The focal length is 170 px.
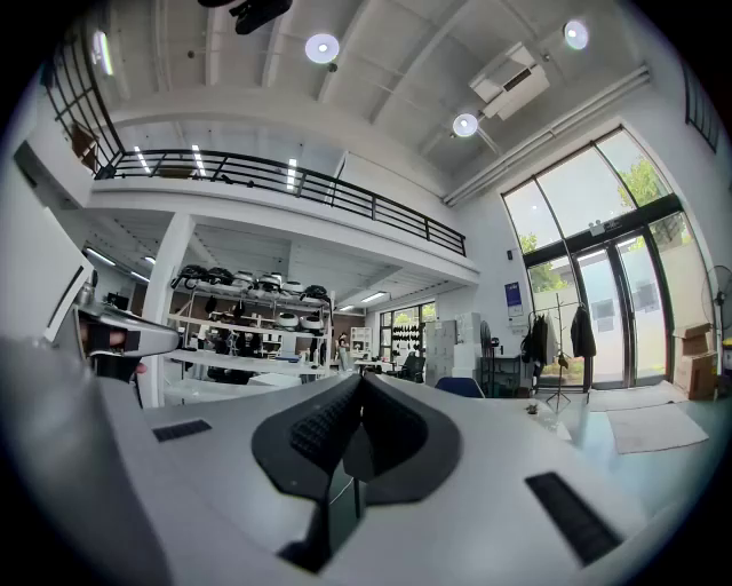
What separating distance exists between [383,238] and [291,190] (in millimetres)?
1692

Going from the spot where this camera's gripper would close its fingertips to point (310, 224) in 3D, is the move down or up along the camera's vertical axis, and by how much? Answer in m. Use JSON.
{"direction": "up", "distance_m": 0.905}

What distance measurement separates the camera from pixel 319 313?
2.638 m

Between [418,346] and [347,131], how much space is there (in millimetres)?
6246

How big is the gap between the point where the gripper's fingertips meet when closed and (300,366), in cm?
219.6

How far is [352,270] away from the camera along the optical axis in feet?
12.653

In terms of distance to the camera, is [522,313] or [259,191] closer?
[259,191]

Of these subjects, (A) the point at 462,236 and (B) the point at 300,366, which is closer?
(B) the point at 300,366

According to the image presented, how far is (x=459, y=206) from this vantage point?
4372mm

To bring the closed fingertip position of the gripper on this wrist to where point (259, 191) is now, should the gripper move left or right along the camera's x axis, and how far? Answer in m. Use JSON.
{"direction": "left", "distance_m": 1.364}

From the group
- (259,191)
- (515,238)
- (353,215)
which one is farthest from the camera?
(515,238)

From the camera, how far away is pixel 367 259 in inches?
131.68

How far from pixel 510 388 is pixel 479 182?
4.627 meters

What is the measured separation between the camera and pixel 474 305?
12.033 ft

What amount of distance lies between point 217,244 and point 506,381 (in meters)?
6.082

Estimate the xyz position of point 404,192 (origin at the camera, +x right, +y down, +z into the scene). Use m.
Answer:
(0.897, -2.285, 3.734)

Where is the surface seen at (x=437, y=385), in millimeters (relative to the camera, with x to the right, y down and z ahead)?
(583, 787, 1255)

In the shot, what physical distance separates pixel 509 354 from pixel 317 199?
14.709ft

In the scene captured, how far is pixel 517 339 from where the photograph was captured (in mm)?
2659

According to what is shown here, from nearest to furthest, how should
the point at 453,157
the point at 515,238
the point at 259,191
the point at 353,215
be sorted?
the point at 259,191, the point at 353,215, the point at 515,238, the point at 453,157

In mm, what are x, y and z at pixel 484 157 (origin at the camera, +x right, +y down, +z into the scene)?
(3131, -3506, 3385)

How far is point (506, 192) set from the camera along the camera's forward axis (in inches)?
129.35

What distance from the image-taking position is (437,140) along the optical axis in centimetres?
335.6

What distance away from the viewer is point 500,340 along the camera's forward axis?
296.6 cm

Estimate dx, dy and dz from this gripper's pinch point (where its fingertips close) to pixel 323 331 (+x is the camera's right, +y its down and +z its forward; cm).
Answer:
(-53.1, 46.9, 197.4)

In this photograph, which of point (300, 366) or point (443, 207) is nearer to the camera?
point (300, 366)

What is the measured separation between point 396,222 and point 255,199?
2.439 m
